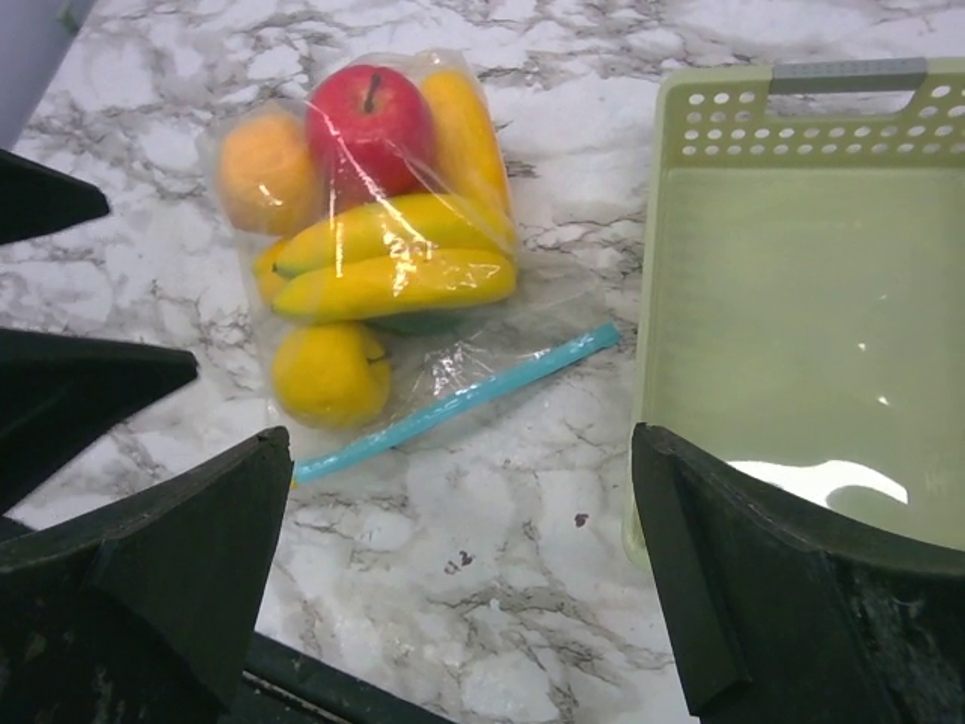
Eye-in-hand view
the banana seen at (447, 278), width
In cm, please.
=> 3.2
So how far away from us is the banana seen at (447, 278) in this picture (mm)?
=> 350
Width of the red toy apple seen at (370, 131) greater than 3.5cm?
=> Yes.
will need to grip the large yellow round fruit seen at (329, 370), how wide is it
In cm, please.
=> 7.5
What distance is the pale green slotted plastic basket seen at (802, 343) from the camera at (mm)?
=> 375
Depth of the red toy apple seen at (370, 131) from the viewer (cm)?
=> 32.8
